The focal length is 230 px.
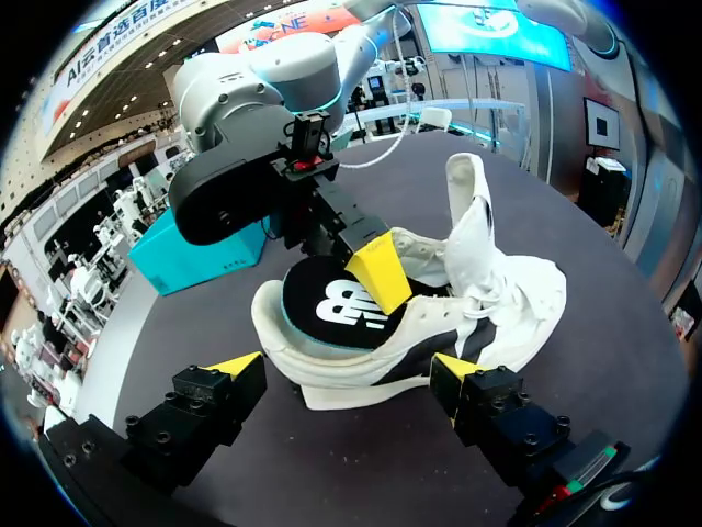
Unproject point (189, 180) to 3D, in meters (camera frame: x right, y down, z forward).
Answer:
(-0.093, -0.052, 0.105)

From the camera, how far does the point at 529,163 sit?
1484 mm

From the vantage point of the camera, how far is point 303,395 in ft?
0.669

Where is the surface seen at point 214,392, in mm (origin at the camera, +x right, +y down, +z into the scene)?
(-42, 38, 56)

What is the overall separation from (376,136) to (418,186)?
2799 millimetres

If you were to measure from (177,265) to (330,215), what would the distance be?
1.351 ft

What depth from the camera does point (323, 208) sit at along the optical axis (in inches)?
5.20

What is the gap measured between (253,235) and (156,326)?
0.965 ft

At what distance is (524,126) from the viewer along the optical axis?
154.5 centimetres

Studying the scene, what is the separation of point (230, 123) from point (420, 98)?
5280 mm

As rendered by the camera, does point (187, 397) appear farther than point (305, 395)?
No

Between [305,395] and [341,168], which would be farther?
[341,168]

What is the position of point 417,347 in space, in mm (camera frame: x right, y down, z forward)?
(40, 45, 126)

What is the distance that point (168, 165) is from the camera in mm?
4467

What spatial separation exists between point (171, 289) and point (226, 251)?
0.202 metres

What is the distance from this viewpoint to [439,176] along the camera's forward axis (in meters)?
0.474

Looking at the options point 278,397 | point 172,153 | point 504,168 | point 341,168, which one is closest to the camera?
point 278,397

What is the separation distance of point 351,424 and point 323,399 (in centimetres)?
3.5

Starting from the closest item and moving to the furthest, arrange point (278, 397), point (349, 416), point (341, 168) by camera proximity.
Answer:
1. point (349, 416)
2. point (278, 397)
3. point (341, 168)

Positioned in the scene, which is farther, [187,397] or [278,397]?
[278,397]

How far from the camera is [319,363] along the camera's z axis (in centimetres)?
13.8

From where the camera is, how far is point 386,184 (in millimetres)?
495

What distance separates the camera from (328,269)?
16.0 cm
